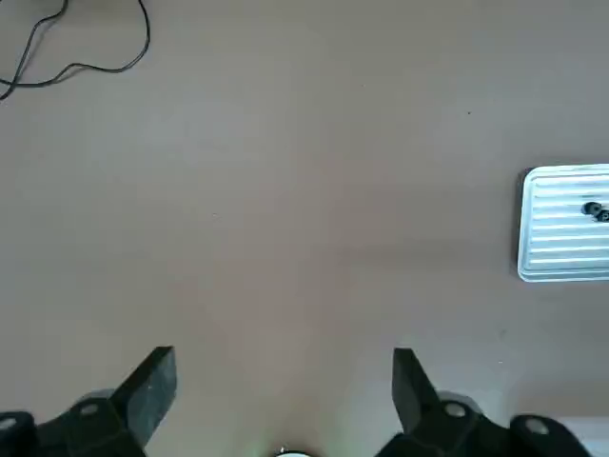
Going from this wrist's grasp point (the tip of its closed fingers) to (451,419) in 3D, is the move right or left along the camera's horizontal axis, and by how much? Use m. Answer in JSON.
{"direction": "right", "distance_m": 0.045}

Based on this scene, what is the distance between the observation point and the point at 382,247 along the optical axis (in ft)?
2.104

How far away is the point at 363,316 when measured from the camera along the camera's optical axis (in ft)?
2.190

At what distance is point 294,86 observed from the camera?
1.932 ft

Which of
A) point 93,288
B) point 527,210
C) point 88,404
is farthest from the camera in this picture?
point 93,288

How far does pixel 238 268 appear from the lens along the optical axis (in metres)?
0.651

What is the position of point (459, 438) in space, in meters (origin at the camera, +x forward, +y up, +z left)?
(0.084, -0.047, -0.035)

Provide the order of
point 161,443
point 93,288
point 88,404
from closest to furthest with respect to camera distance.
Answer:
1. point 88,404
2. point 93,288
3. point 161,443

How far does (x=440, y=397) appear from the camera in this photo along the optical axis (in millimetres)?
105

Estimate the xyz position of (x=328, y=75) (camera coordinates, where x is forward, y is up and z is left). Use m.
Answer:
(0.585, 0.251, -0.036)

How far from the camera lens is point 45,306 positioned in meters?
0.669

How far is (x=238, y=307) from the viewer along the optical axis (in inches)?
26.22

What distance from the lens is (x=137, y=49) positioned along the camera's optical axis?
0.580 metres

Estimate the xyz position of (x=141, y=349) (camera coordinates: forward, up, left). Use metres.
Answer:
(0.685, -0.217, 0.308)

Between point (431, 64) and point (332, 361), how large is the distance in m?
0.537

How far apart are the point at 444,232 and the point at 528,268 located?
16.3 centimetres

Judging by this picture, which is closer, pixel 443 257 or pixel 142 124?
pixel 142 124

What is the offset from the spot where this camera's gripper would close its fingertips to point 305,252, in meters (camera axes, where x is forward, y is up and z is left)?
(0.488, 0.018, -0.008)

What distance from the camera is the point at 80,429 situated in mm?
88

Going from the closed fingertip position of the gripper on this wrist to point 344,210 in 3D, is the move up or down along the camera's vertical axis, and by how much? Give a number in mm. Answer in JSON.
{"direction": "up", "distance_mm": 90}

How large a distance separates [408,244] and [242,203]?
29.5cm

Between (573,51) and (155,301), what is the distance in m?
0.807

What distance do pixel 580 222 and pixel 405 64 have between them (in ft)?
1.318

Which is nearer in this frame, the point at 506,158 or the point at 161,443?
the point at 506,158

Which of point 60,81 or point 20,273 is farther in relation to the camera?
point 20,273

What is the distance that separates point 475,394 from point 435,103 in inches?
21.24

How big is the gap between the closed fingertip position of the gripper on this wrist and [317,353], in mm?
555
